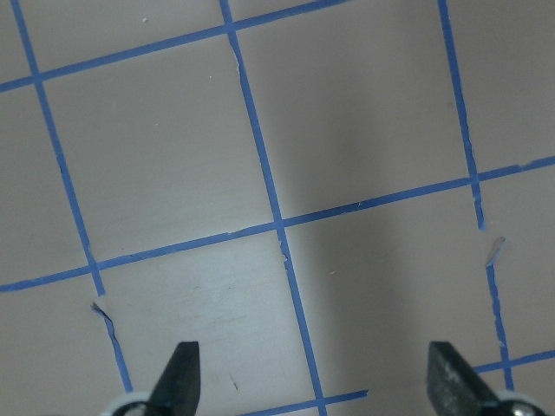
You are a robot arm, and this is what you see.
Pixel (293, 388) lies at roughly 521mm from the camera.
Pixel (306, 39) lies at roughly 466mm from the camera.
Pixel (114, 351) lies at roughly 519mm from the camera.
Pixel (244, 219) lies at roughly 494mm from the camera.
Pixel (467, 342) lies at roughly 508mm from the camera.
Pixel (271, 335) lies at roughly 512mm from the camera.
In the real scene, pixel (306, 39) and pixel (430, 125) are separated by 177mm, point to point.
